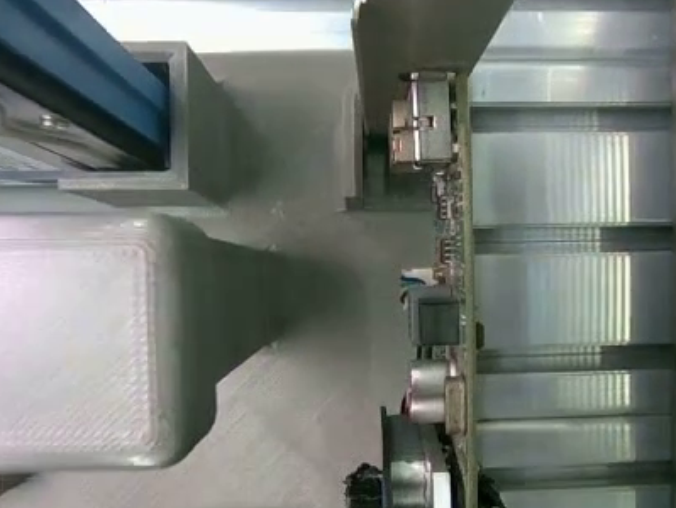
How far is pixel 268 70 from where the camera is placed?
21.9 cm

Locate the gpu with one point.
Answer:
(454, 249)

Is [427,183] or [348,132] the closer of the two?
[348,132]

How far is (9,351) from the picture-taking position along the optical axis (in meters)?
0.073

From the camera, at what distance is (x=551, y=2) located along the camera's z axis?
218 millimetres

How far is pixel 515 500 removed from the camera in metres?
0.215

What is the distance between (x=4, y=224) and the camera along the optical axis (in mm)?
74

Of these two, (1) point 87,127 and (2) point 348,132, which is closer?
(1) point 87,127

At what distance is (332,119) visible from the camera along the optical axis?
8.52 inches

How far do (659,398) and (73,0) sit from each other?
0.659 ft

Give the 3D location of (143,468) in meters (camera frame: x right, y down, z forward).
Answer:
(-0.022, 0.024, 0.075)

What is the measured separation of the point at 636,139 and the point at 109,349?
19.5 centimetres

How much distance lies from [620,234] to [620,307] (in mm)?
24

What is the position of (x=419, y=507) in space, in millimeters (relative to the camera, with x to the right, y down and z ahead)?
(14, 43, 110)

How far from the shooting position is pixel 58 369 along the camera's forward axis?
0.072 m

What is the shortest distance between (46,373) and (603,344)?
18.7 cm

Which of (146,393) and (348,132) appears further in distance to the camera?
(348,132)

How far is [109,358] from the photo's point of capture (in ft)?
0.237
